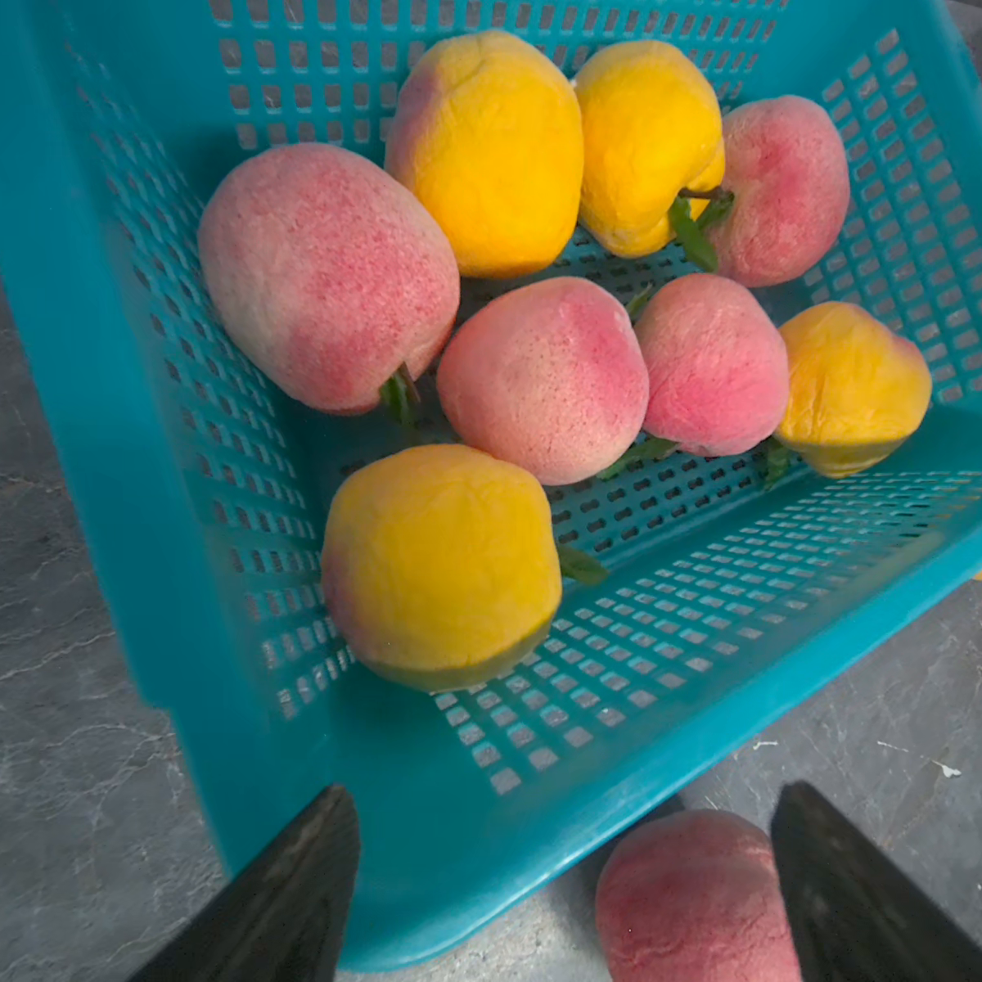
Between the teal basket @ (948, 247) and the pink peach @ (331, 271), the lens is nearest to the pink peach.
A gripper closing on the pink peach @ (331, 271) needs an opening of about 6.5 centimetres.
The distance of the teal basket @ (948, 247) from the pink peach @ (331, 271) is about 28.1 centimetres.
